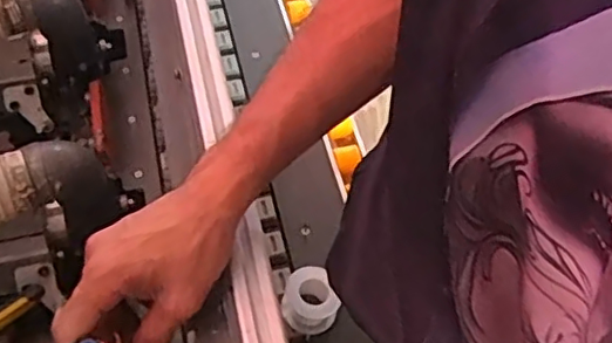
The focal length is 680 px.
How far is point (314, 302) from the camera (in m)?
0.56
